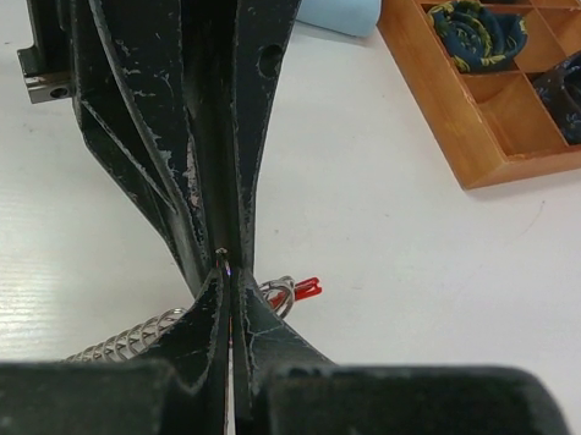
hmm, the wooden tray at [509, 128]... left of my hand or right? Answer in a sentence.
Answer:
In the photo, the wooden tray at [509, 128] is found to the right of the gripper.
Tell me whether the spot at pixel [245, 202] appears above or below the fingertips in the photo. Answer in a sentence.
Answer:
The spot at pixel [245, 202] appears above the fingertips in the photo.
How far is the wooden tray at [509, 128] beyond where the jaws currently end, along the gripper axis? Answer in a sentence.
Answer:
Along where the gripper points, the separation between its tips and the wooden tray at [509, 128] is 10.8 in.
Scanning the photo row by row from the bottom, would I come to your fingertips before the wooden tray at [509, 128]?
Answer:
Yes.
